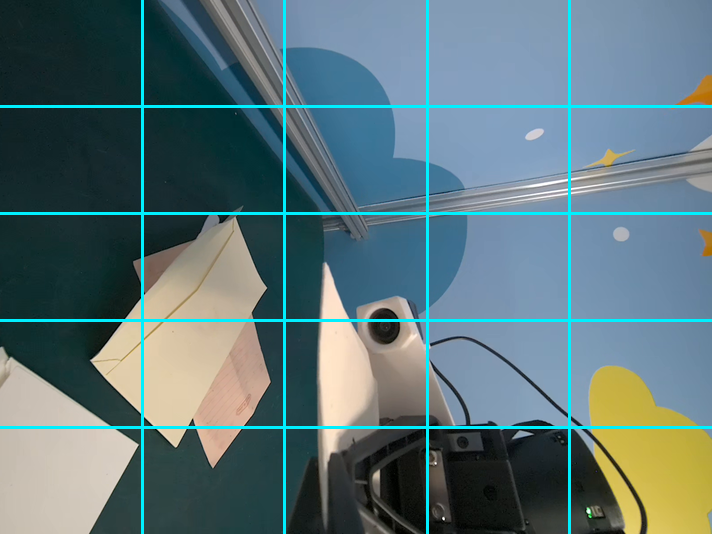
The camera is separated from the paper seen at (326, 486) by 73 mm.
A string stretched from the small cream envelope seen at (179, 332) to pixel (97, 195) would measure 122 mm.
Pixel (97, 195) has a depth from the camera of 197 mm.
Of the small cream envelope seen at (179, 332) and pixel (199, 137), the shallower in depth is the small cream envelope seen at (179, 332).
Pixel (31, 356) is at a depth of 149 mm.
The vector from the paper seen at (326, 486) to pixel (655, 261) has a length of 735 mm.
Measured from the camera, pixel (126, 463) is 193 mm away.
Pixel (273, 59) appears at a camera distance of 317 mm.
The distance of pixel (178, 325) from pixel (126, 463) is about 105 mm.
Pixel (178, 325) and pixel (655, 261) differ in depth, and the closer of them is pixel (178, 325).
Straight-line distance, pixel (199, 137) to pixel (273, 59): 108 mm.
